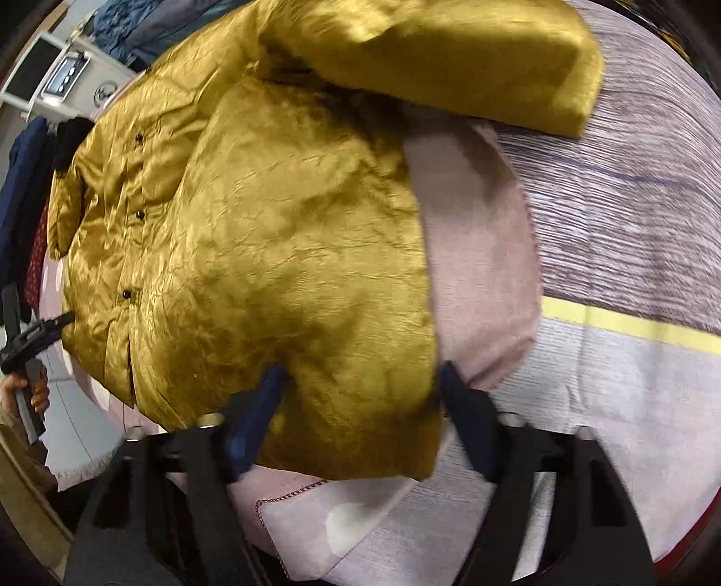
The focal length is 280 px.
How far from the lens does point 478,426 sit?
73 millimetres

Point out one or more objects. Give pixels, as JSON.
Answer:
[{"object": "yellow band", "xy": [631, 327]}, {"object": "grey striped sheet", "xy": [631, 226]}]

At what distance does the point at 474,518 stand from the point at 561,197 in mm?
193

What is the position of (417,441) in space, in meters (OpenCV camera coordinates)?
(0.026, 0.064, 0.110)

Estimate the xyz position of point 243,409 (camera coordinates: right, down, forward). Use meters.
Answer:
(-0.038, 0.036, 0.080)

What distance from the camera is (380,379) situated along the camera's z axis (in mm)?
109

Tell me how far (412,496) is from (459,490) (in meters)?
0.029

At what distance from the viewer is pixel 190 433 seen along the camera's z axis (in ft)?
0.216

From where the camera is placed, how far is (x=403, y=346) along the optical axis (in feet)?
0.350

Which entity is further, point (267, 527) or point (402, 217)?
point (267, 527)

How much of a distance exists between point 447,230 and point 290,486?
19.2 centimetres

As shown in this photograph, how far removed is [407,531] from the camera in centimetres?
13.1

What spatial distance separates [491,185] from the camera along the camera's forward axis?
0.115 metres

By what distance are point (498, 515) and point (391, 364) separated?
0.236 ft

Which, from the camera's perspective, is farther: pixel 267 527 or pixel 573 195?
pixel 267 527

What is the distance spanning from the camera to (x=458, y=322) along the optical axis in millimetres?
115

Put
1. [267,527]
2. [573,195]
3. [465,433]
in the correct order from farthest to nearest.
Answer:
[267,527] > [573,195] > [465,433]

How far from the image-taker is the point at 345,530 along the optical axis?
0.468 ft
